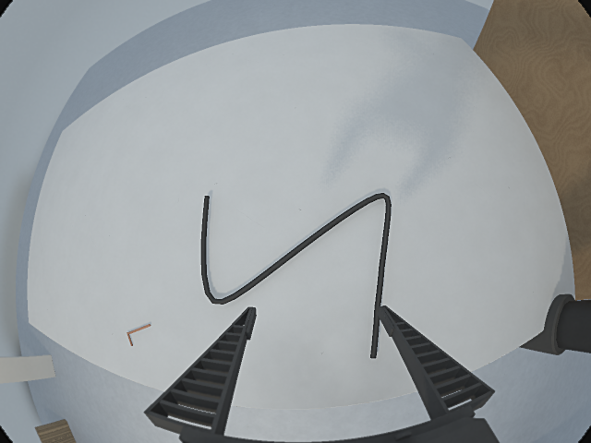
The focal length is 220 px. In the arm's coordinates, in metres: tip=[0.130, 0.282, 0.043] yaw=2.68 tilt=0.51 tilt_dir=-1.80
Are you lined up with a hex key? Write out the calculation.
Hex key: pixel (135, 330)
Where the gripper would land: (320, 302)
Offset right in the picture ≈ -0.224 m
Offset up in the picture ≈ -0.061 m
Picture right, in the arm's axes = (cos(yaw), sin(yaw)) = (cos(2.68), sin(2.68)) = (-0.895, 0.445)
Picture up, in the arm's axes = (-sin(yaw), cos(yaw)) = (-0.445, -0.895)
Move = offset right × picture right + offset up × picture up = -0.224 × (-0.895, 0.445) + (-0.061) × (-0.445, -0.895) = (0.228, -0.045) m
New position = tip + move = (0.130, 0.282) + (0.228, -0.045) = (0.358, 0.237) m
Length of the move = √(0.228² + (-0.045)²) = 0.232 m
Lined up (within 0.02 m)? 0.232 ≥ 0.02, so no
